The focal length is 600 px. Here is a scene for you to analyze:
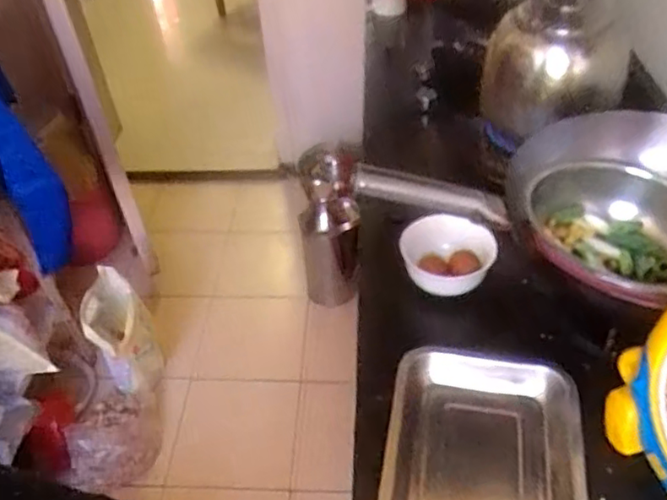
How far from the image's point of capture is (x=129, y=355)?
1.54 metres

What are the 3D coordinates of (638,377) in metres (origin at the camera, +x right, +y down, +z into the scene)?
(0.289, 0.120, 0.572)

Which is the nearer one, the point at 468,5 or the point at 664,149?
the point at 664,149

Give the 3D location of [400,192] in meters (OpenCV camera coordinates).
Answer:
(0.073, -0.063, 0.653)

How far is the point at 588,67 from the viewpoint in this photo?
808mm

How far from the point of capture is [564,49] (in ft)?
2.63

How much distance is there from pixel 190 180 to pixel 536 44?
1.64 m

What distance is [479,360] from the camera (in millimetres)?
666

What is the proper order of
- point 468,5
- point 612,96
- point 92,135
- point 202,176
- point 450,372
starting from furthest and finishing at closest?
point 202,176
point 92,135
point 468,5
point 612,96
point 450,372

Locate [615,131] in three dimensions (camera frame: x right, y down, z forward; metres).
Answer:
(0.339, -0.142, 0.724)

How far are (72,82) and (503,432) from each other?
153.7cm

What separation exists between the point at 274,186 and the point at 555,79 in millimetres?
1449

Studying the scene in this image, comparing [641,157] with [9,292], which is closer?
[641,157]

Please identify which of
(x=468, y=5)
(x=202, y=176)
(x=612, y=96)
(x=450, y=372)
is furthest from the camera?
(x=202, y=176)

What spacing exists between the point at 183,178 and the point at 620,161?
69.21 inches

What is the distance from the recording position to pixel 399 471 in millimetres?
646

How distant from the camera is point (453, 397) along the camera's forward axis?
66.7 cm

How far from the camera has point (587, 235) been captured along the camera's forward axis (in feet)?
2.37

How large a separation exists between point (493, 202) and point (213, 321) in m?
1.36

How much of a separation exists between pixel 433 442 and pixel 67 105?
1.52 metres

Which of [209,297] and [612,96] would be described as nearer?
[612,96]

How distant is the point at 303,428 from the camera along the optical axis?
1680mm

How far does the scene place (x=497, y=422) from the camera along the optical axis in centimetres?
65.6
